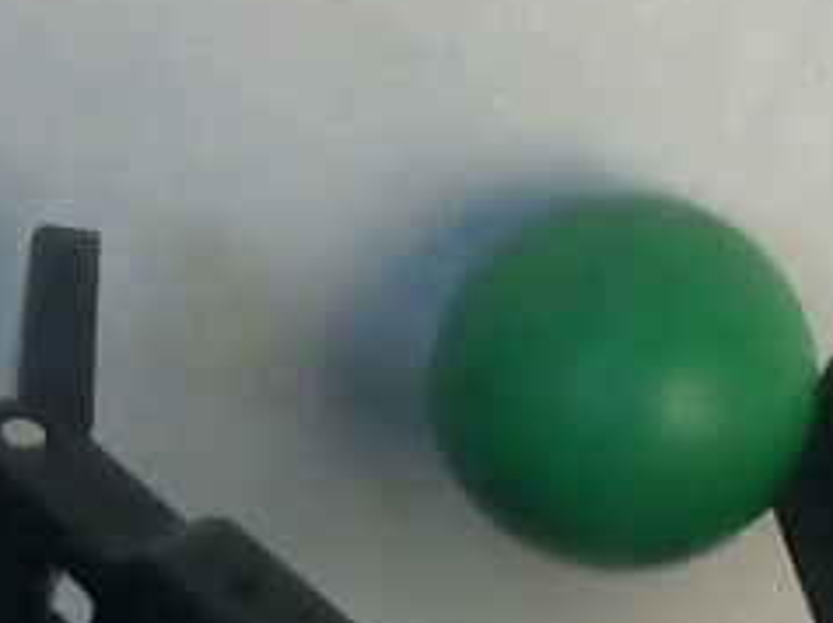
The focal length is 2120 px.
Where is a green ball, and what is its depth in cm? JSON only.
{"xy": [624, 355], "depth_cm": 23.0}
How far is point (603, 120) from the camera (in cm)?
24.9
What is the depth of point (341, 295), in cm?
26.3
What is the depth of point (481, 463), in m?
0.25
